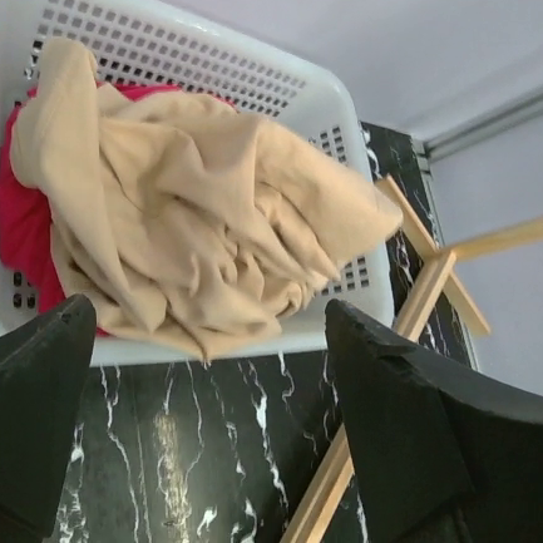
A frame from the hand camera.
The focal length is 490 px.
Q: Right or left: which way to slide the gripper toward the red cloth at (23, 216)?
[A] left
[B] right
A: A
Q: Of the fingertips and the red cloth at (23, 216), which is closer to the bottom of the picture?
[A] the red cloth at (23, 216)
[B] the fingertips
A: B
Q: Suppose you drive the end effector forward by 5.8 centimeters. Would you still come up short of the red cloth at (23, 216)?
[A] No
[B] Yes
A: B
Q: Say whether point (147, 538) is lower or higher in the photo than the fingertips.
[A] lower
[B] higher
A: A
